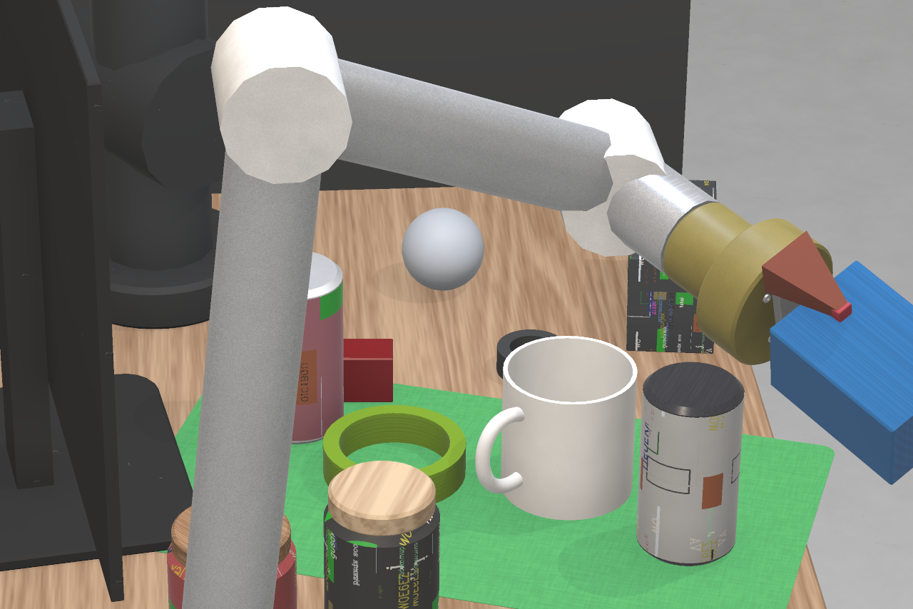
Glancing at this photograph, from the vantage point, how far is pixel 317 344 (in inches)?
91.74

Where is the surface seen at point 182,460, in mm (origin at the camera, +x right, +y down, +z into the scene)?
(-188, 107, 2334)

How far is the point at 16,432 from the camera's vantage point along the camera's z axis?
2.275m

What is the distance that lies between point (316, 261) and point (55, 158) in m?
0.312

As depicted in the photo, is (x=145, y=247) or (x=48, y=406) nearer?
(x=48, y=406)

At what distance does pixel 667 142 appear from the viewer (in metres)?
2.849

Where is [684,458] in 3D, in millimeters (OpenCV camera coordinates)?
(147, 100, 2198)

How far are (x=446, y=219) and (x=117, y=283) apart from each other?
0.814 feet

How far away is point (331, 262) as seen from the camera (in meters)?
2.346

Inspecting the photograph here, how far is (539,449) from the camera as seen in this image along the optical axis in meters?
2.268

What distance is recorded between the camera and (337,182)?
2843 millimetres

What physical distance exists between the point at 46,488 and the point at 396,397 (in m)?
0.272

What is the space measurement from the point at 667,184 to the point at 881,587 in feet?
6.489

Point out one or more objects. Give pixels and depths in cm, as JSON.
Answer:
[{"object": "block", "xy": [368, 370], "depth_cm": 240.5}, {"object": "ball", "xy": [443, 249], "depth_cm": 252.3}]

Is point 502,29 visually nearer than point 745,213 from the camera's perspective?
Yes

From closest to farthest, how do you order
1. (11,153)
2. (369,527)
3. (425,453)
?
(369,527) < (11,153) < (425,453)

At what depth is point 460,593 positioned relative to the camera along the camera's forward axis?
2213mm

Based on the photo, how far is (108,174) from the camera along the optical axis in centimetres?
248.8
